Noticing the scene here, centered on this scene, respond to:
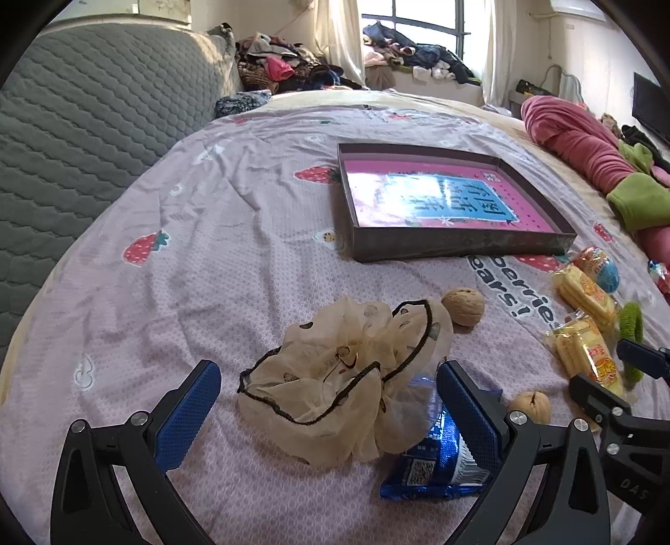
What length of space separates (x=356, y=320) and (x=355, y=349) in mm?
16

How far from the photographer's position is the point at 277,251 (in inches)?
9.04

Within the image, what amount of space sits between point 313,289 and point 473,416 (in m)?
0.147

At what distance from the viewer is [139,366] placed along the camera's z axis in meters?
0.147

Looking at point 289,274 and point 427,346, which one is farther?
point 289,274

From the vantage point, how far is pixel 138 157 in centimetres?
46.3

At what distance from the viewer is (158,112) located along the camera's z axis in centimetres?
51.4

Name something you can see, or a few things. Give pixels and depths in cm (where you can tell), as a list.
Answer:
- cream mesh scrunchie (348, 377)
- blue snack packet (436, 465): 9.7 cm
- grey quilted headboard (84, 126)

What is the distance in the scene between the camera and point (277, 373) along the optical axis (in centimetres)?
12.5

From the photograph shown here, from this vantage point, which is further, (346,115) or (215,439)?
(346,115)

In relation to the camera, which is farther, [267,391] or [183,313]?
[183,313]

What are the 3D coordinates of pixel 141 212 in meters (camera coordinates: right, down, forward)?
(-0.272, -0.107, 0.288)

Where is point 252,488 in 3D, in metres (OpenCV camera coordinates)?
(-0.041, 0.105, 0.101)

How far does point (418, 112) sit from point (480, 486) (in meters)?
0.914

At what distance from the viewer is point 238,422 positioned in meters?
0.128

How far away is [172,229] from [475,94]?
319.1 cm

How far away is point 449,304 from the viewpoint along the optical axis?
17.1cm

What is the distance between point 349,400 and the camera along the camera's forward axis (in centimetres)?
9.6
